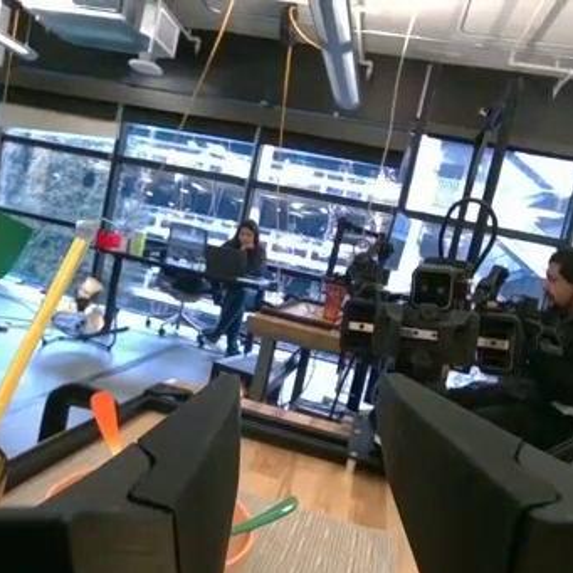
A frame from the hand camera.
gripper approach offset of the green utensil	234 mm.
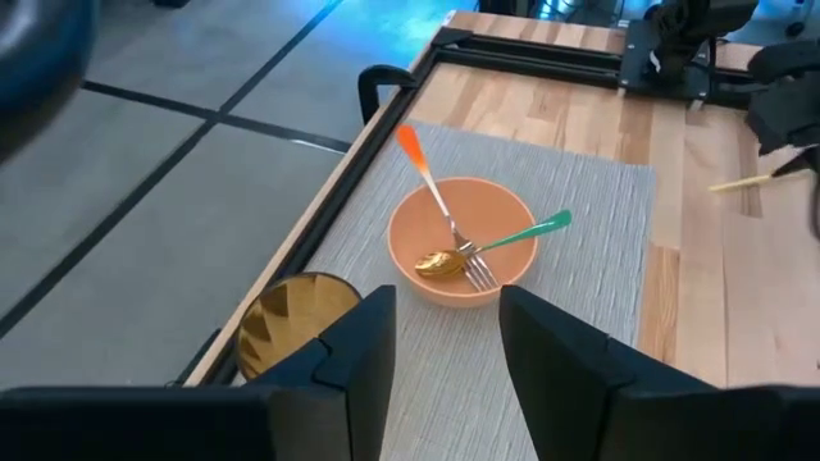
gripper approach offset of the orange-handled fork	308 mm.
